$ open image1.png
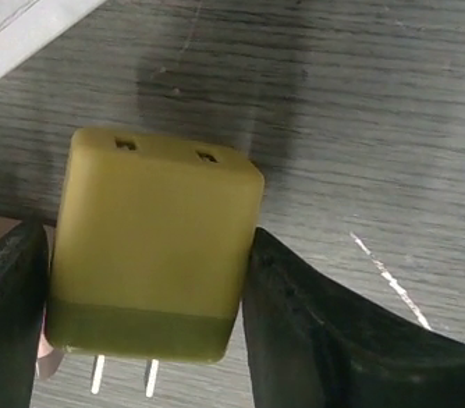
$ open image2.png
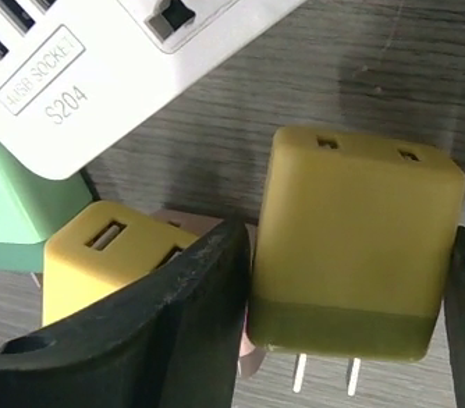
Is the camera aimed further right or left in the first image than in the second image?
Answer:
Right
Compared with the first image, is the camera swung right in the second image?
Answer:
No
